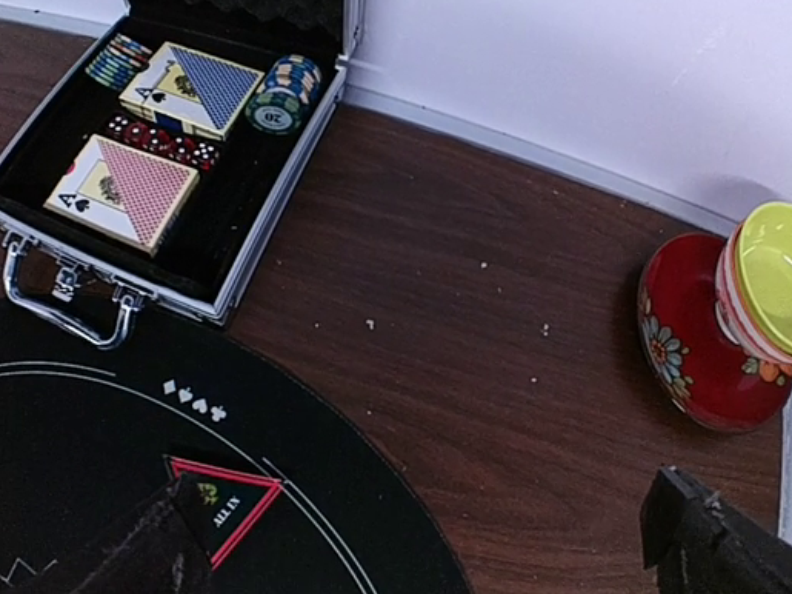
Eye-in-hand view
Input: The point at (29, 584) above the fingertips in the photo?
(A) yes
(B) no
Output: (B)
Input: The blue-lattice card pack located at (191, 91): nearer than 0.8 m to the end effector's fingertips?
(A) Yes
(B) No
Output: (A)
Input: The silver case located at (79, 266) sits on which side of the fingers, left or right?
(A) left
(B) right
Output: (A)
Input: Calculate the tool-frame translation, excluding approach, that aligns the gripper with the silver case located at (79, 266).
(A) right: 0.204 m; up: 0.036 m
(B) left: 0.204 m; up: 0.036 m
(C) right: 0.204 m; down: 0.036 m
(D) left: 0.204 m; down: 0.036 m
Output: (D)
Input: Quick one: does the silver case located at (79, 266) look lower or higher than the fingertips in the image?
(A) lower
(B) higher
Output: (B)
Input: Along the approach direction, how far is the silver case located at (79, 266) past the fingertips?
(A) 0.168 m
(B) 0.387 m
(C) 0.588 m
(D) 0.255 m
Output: (A)
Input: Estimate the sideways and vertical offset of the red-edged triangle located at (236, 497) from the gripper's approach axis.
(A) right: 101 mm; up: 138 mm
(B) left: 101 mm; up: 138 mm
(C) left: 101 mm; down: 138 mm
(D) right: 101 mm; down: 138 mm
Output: (C)
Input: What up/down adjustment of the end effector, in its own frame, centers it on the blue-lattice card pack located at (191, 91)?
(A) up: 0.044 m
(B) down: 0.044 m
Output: (A)
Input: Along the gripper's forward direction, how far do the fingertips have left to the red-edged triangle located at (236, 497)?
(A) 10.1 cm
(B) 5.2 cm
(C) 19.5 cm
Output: (A)
